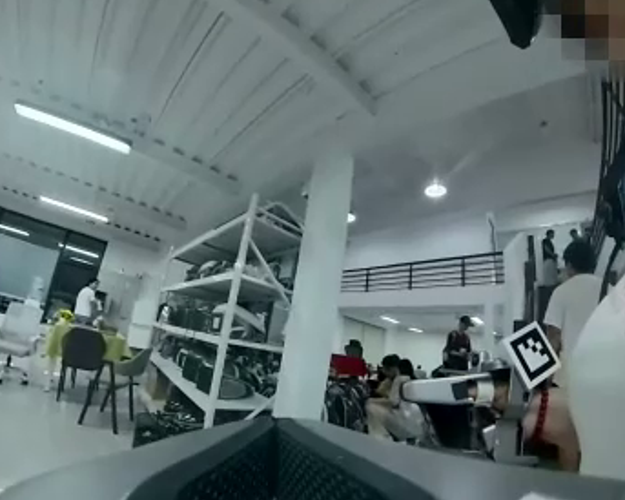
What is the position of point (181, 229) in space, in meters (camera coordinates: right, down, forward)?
(-2.429, -0.439, 4.792)

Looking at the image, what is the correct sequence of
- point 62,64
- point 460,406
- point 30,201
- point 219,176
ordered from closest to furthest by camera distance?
point 460,406, point 62,64, point 219,176, point 30,201

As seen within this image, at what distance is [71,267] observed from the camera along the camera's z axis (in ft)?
12.866

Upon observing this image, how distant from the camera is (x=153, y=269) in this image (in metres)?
4.845

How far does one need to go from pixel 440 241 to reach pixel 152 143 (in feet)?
23.093

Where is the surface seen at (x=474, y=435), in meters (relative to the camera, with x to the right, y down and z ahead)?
(0.204, 0.214, 0.269)

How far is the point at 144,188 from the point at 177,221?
104.5 cm

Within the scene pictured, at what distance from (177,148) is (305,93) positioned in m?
1.619

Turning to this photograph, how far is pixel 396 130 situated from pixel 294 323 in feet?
5.187

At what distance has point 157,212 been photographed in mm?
4429

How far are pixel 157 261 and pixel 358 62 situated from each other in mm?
4807

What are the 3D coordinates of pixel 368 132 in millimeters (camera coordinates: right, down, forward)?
(448, -916, 2111)

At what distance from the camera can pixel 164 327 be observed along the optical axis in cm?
237.6

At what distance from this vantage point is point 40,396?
1.674 meters

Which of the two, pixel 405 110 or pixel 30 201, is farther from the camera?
pixel 30 201

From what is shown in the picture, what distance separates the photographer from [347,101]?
187.2 centimetres

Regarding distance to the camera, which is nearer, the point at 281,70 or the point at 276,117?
the point at 281,70

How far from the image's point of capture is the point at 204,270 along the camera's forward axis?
8.111 feet

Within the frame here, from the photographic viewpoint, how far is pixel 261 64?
1.875 m

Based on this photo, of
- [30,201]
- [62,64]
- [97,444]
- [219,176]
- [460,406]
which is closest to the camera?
[460,406]

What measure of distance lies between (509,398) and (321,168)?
218.6cm

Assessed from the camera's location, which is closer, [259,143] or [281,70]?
[281,70]

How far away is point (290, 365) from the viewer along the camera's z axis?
1678 millimetres
